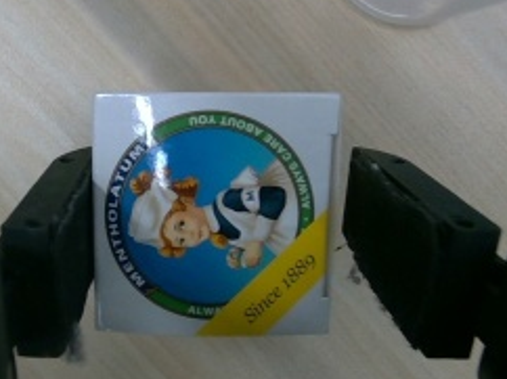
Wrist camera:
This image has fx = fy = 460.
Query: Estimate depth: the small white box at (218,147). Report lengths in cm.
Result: 7.0
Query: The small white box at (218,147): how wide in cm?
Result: 3.9
